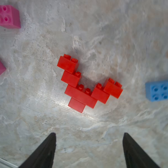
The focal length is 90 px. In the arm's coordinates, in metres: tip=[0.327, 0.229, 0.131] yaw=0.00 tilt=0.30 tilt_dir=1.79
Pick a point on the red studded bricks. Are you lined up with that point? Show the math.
Red studded bricks: pixel (83, 90)
Going straight down, the gripper lands at: (95, 102)
Gap right in the picture ≈ -0.025 m
Gap up in the picture ≈ 0.021 m
Picture right, in the arm's axes = (cos(yaw), sin(yaw)) = (cos(0.00), sin(0.00)) = (1.000, 0.000)
Picture up, in the arm's axes = (-sin(yaw), cos(yaw)) = (0.000, 1.000)
Move = gap right × picture right + gap up × picture up = -0.025 × (1.000, 0.000) + 0.021 × (0.000, 1.000) = (-0.025, 0.021) m
Target = tip + move = (0.327, 0.229) + (-0.025, 0.021) = (0.302, 0.250) m
Length of the move = √((-0.025)² + 0.021²) = 0.033 m
Lined up (within 0.02 m)? 0.033 ≥ 0.02, so no
